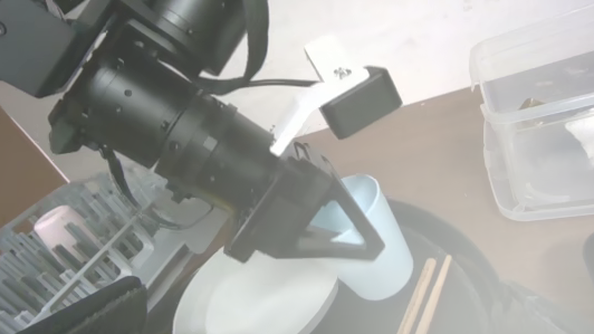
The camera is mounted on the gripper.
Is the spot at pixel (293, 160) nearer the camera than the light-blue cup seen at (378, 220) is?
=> Yep
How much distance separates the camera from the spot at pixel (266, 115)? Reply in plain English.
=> By my estimate, the spot at pixel (266, 115) is 0.705 meters from the camera.
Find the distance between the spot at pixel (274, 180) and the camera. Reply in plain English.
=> The picture puts the spot at pixel (274, 180) at a depth of 0.202 meters.
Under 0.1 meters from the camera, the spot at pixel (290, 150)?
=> Nope
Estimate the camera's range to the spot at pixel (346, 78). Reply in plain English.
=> Seen from the camera, the spot at pixel (346, 78) lies at a depth of 0.204 meters.
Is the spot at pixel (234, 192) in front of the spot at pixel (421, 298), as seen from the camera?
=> Yep
